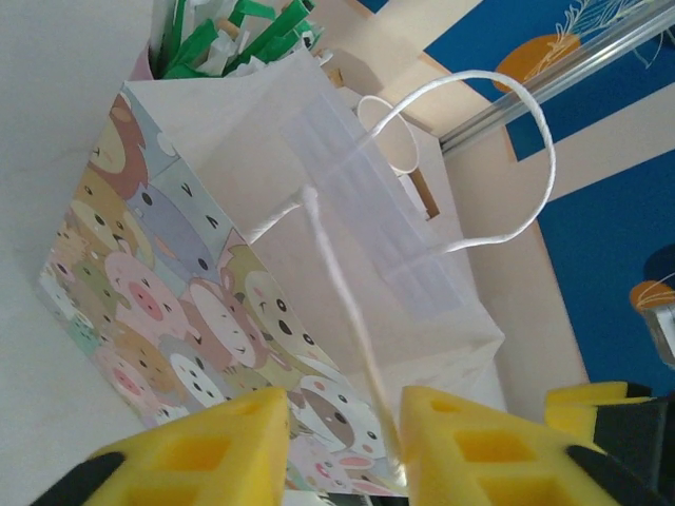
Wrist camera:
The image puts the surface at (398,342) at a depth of 273 millimetres.
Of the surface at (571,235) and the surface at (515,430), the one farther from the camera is the surface at (571,235).
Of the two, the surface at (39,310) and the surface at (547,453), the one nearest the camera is the surface at (547,453).
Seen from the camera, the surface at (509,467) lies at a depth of 59 millimetres.
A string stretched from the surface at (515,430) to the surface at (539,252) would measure 832 millimetres.
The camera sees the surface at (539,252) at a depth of 815 millimetres.
